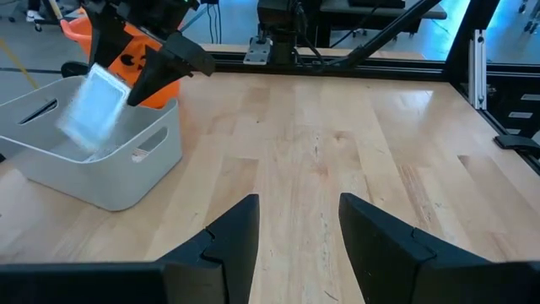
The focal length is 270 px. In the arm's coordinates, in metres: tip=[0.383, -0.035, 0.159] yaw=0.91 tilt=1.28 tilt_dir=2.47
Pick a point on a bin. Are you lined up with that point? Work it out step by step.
Bin: pixel (110, 177)
Spot straight below the gripper: below the image
Offset right in the image ≈ -0.168 m
Offset up in the image ≈ 0.127 m
Image right, in the arm's axes = (cos(yaw), sin(yaw)) = (cos(0.91), sin(0.91)) = (0.614, 0.790)
Image up, in the arm's axes = (-sin(yaw), cos(yaw)) = (-0.790, 0.614)
Move = offset right · image right + offset up · image up = -0.168 · (0.614, 0.790) + 0.127 · (-0.790, 0.614) = (-0.203, -0.055) m
New position = tip + move = (0.383, -0.035) + (-0.203, -0.055) = (0.180, -0.090) m
Distance to move = √((-0.203)² + (-0.055)²) = 0.210 m
Lined up (within 0.02 m)? 0.210 ≥ 0.02, so no
